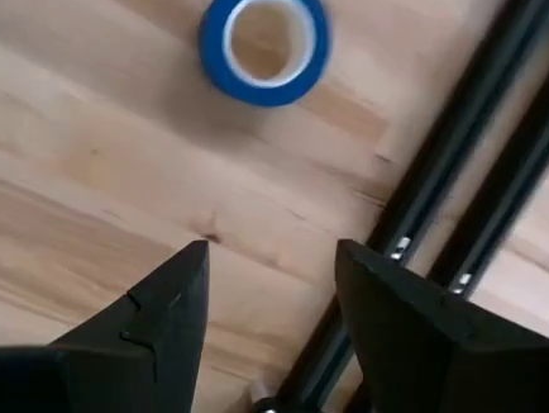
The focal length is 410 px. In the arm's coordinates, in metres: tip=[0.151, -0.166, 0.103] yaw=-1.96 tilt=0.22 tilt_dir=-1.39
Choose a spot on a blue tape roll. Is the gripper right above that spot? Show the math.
Blue tape roll: pixel (265, 37)
Spot straight below the gripper: (217, 168)
Error right in the picture ~ 0.025 m
Error up in the picture ~ 0.069 m
Picture right, in the arm's axes = (cos(yaw), sin(yaw)) = (cos(-1.96), sin(-1.96)) = (-0.379, -0.925)
Picture up, in the arm's axes = (-sin(yaw), cos(yaw)) = (0.925, -0.379)
Move = error right * picture right + error up * picture up = 0.025 * (-0.379, -0.925) + 0.069 * (0.925, -0.379) = (0.054, -0.049) m
Target = tip + move = (0.151, -0.166) + (0.054, -0.049) = (0.205, -0.215) m
Distance to move = sqrt(0.054**2 + (-0.049)**2) = 0.073 m
Lined up (within 0.02 m)? 0.073 >= 0.02, so no
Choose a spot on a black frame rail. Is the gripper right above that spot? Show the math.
Black frame rail: pixel (506, 183)
Spot straight below the gripper: (217, 168)
Error right in the picture ~ 0.174 m
Error up in the picture ~ -0.011 m
Picture right, in the arm's axes = (cos(yaw), sin(yaw)) = (cos(-1.96), sin(-1.96)) = (-0.379, -0.925)
Picture up, in the arm's axes = (-sin(yaw), cos(yaw)) = (0.925, -0.379)
Move = error right * picture right + error up * picture up = 0.174 * (-0.379, -0.925) + (-0.011) * (0.925, -0.379) = (-0.076, -0.157) m
Target = tip + move = (0.151, -0.166) + (-0.076, -0.157) = (0.075, -0.323) m
Distance to move = sqrt((-0.076)**2 + (-0.157)**2) = 0.174 m
Lined up (within 0.02 m)? 0.174 >= 0.02, so no
